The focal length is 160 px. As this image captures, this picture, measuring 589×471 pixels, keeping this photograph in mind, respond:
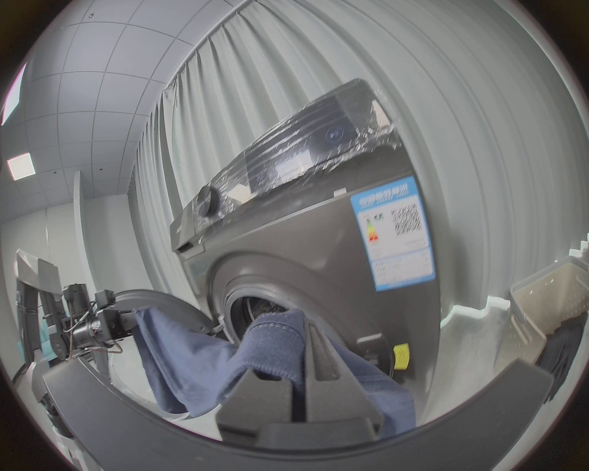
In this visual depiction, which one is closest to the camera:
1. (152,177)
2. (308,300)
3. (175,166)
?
(308,300)

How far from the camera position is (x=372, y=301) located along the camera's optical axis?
0.175 meters

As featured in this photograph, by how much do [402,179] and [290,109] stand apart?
0.853 meters

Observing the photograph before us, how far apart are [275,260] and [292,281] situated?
4.1 cm

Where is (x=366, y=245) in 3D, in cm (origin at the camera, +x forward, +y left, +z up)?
(16.5, -7.7, -1.1)

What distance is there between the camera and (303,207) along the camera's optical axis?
0.620 ft

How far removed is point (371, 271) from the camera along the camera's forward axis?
0.552 feet

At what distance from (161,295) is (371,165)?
0.520 meters

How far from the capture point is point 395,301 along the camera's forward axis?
0.526ft

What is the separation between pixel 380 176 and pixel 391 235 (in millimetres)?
61

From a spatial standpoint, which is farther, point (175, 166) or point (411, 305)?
point (175, 166)

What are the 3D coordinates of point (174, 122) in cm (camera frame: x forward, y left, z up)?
(116.4, 123.7, 115.1)

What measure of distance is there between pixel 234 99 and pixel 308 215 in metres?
1.210

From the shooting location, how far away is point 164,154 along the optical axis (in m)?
1.195

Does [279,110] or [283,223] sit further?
[279,110]

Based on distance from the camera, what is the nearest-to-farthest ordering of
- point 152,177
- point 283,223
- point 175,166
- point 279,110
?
point 283,223 → point 279,110 → point 175,166 → point 152,177

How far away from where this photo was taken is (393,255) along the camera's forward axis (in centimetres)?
15.2

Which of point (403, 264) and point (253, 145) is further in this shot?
point (253, 145)

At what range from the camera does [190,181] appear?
1161 mm

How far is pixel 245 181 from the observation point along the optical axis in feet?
0.720

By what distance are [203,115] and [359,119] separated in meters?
1.461

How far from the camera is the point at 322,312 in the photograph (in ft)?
0.742

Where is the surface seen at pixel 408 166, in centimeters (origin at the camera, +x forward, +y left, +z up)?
(12.7, -10.9, 6.6)
